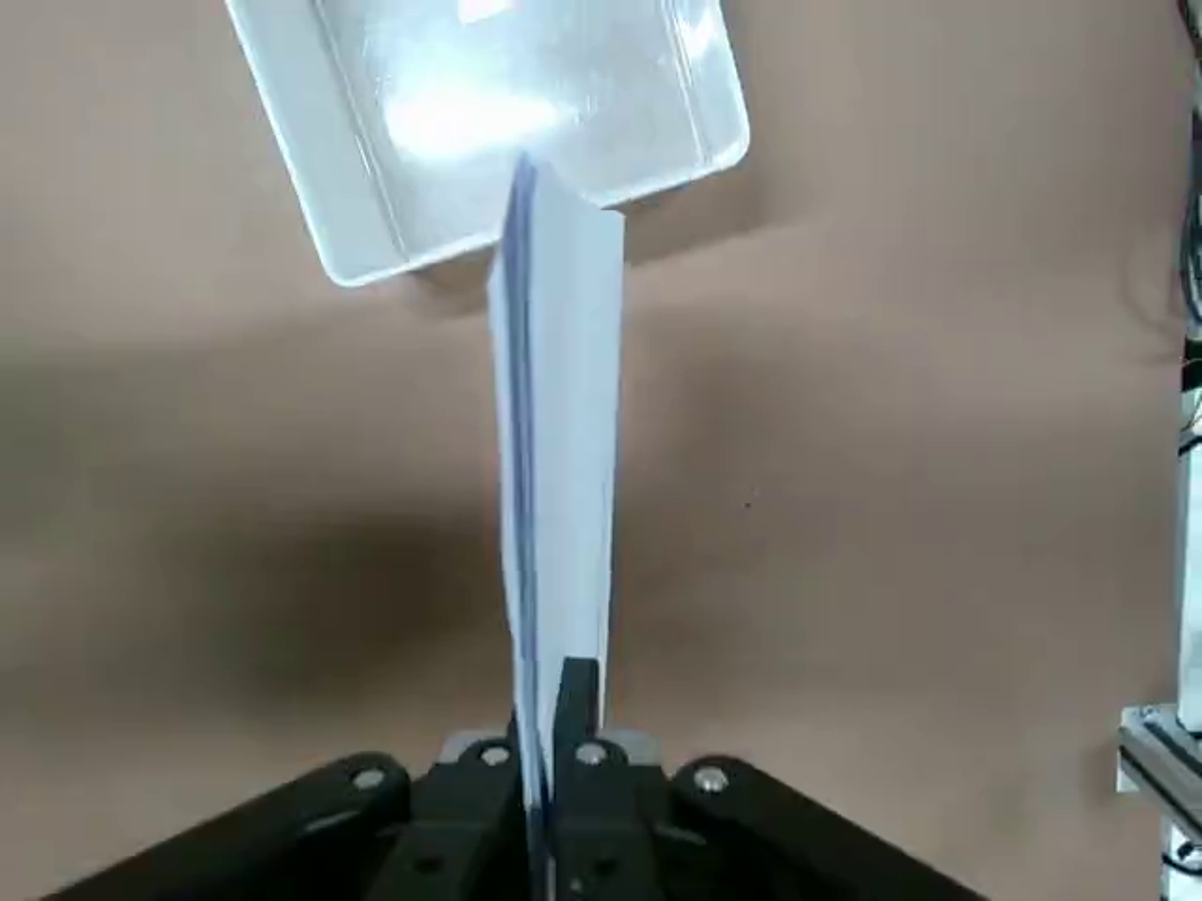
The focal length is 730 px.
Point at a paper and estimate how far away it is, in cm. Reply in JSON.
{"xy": [556, 267], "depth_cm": 14.6}
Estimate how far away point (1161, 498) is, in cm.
51.0
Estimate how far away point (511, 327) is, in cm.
13.1
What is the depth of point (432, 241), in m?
0.490
